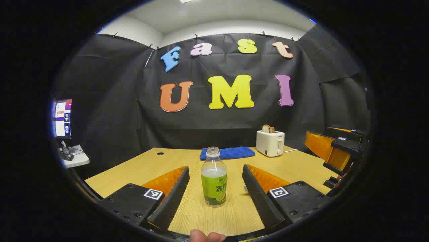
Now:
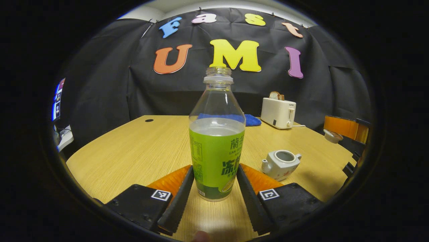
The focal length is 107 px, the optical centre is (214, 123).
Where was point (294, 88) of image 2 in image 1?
[285, 116]
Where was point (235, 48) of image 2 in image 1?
[230, 85]
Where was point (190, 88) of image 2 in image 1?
[194, 126]
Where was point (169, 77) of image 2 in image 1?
[174, 115]
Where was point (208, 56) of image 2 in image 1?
[208, 95]
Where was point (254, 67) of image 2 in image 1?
[248, 103]
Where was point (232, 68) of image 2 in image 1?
[229, 106]
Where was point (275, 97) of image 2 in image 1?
[266, 130]
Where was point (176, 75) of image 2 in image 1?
[181, 113]
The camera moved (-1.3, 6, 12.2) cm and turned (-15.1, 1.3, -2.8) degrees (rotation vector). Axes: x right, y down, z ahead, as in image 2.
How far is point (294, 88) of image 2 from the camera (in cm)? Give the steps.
Same point in image 1: (285, 116)
Lens distortion: too large to triangulate
Depth ~ 59.9 cm
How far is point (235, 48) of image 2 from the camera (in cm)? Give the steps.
Same point in image 1: (230, 85)
Lens distortion: too large to triangulate
Depth ~ 53.5 cm
